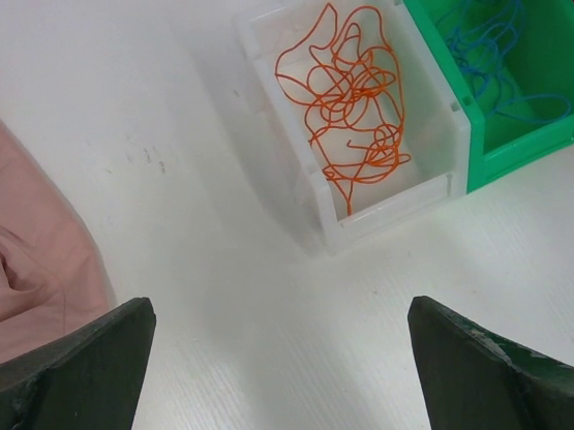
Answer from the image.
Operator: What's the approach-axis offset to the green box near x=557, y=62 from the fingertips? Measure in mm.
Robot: ~256 millimeters
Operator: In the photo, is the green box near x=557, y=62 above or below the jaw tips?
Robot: above
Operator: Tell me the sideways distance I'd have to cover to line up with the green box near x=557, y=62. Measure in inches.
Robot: 8.6 inches to the right
